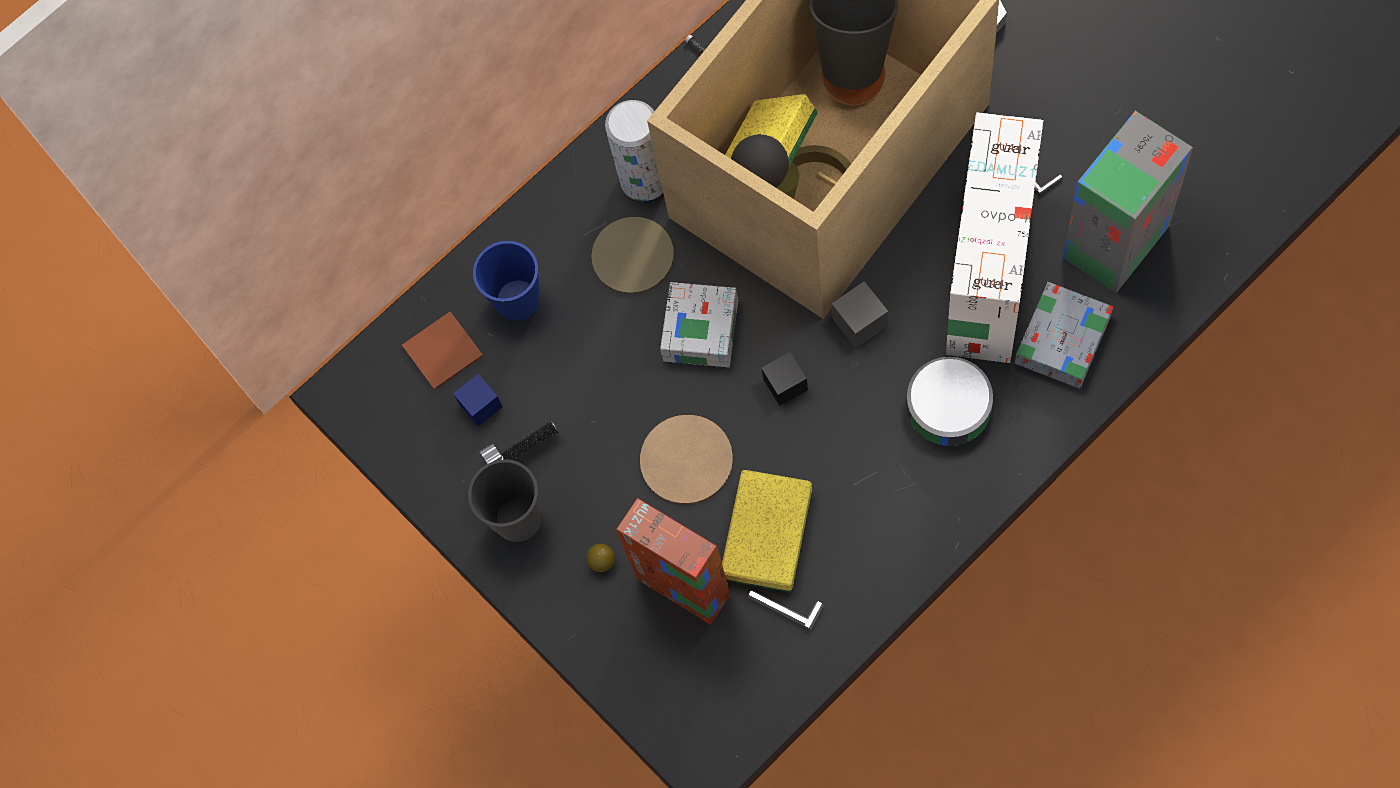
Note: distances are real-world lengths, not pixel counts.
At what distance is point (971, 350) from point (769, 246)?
23.0cm

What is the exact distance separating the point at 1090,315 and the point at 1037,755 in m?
0.724

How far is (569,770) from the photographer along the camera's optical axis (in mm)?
2644

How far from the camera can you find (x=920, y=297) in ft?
7.083

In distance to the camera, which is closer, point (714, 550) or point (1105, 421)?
point (714, 550)

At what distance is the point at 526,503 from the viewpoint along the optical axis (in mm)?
2113

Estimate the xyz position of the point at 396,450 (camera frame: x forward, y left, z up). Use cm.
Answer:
(214.8, 31.0, -5.8)

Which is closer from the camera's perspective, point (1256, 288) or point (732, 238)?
point (732, 238)

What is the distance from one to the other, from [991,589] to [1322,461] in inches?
18.06

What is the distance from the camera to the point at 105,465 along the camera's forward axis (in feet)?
9.313

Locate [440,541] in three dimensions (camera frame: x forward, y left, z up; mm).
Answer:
(2111, 261, -148)

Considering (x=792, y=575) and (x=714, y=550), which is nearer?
(x=714, y=550)

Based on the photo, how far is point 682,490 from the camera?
210.4 centimetres

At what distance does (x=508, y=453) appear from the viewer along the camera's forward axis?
2109mm

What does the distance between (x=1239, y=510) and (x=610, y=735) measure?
33.55 inches

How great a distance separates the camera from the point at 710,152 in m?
1.990

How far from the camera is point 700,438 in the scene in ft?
6.960
